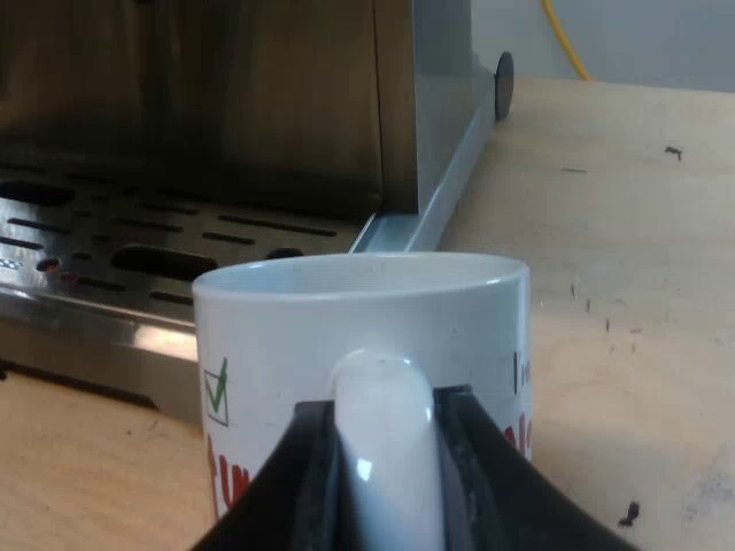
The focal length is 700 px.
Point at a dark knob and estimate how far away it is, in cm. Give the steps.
Position in the image: (504, 69)
Endpoints: (504, 52), (504, 119)
Size in pixels = 119 - 52 = 67 px
Real size ≈ 5.1 cm
Distance from the camera = focal length * real size / size in pixels = 700 * 5.1 / 67 = 53.3 cm
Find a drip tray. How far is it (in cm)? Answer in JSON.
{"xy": [172, 264], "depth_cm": 35.2}
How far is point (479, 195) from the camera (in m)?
0.476
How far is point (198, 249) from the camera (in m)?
0.352
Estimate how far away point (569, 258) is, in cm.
41.8
